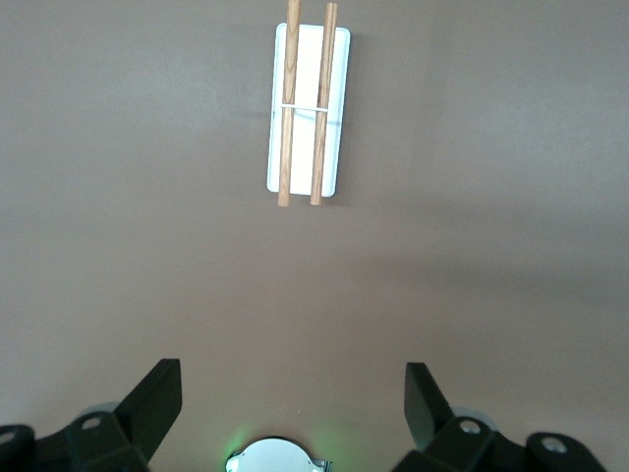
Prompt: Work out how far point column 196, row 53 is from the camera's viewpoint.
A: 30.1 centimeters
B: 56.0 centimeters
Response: B

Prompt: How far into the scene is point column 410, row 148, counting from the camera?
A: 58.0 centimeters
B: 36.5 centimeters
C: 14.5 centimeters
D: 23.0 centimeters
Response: A

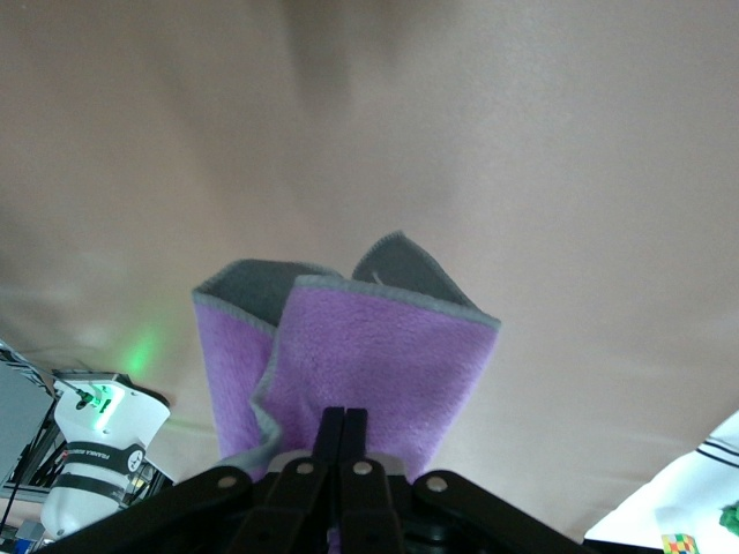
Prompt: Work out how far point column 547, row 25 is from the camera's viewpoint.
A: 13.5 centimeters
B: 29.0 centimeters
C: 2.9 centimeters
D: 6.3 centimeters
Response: B

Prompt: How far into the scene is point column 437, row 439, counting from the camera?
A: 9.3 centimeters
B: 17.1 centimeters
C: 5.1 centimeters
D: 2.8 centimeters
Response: B

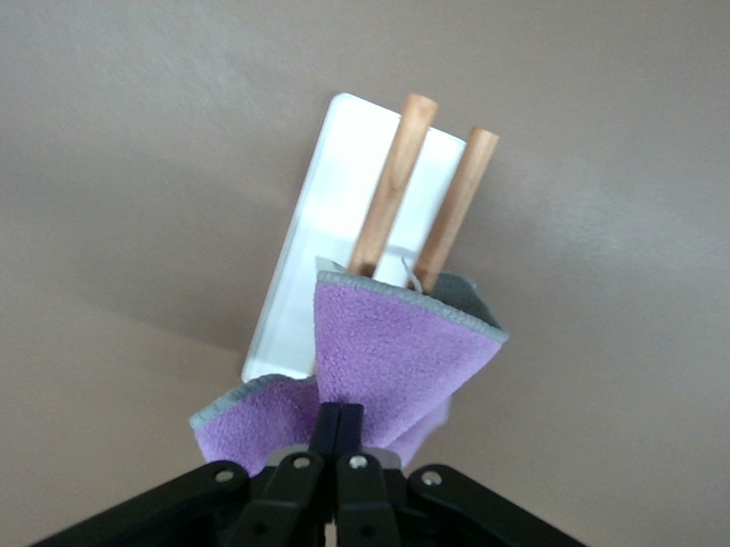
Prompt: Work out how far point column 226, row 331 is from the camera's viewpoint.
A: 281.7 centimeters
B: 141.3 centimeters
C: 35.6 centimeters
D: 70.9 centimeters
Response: C

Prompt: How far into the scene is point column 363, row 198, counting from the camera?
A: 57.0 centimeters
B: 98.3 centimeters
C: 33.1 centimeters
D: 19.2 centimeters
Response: C

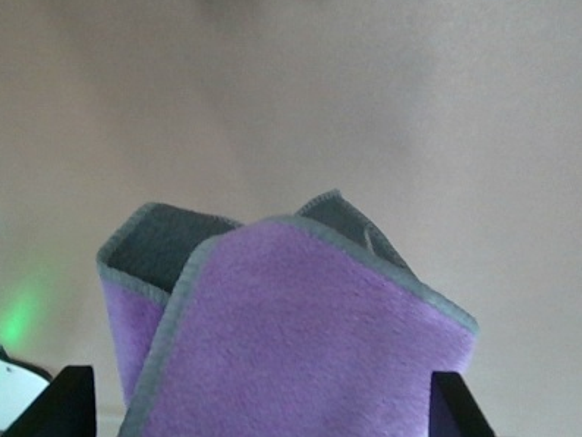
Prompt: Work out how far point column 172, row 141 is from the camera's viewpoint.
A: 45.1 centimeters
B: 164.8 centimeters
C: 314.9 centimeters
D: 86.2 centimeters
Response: A

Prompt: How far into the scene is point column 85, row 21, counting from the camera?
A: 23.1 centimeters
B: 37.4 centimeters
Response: B

